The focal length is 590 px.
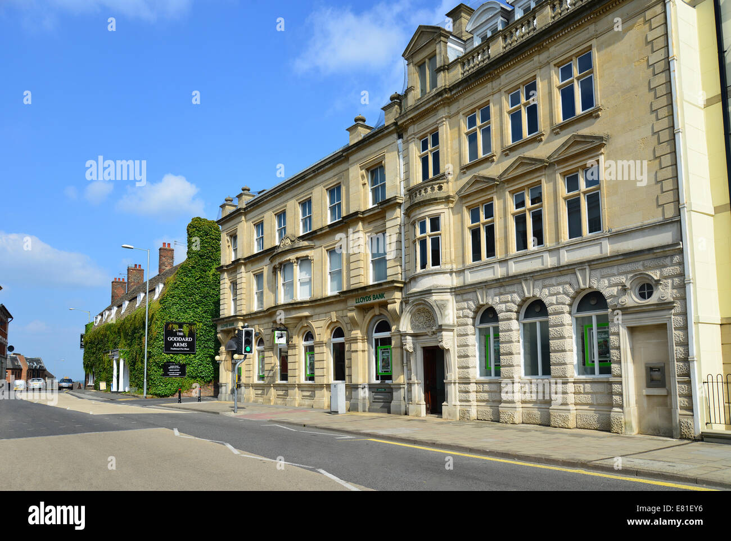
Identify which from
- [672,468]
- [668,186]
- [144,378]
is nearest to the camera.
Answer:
[672,468]

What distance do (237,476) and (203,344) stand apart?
33.8 metres

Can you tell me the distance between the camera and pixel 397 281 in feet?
75.8

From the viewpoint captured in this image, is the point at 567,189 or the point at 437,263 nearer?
the point at 567,189

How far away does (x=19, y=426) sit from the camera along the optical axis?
64.7 feet

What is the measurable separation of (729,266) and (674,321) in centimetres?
204

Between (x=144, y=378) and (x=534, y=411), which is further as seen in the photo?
(x=144, y=378)

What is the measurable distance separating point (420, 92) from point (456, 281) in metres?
8.05

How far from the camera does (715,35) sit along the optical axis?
50.8 ft

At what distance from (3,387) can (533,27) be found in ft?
245

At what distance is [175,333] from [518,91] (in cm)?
2870

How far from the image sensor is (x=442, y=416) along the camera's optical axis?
20.8 m

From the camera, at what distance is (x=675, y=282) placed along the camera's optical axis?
14352 mm

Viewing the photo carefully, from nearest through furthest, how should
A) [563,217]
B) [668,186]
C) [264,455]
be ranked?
1. [264,455]
2. [668,186]
3. [563,217]

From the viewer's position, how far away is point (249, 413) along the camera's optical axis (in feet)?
84.9

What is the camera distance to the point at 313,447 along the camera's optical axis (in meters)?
13.7

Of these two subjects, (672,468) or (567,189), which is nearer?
(672,468)

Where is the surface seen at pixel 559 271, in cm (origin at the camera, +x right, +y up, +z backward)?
(565, -4, -1714)

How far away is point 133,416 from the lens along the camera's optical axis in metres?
23.9

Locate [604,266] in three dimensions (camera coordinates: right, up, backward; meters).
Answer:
(6.47, 0.10, -15.98)

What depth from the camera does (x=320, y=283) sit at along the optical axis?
28.5 metres
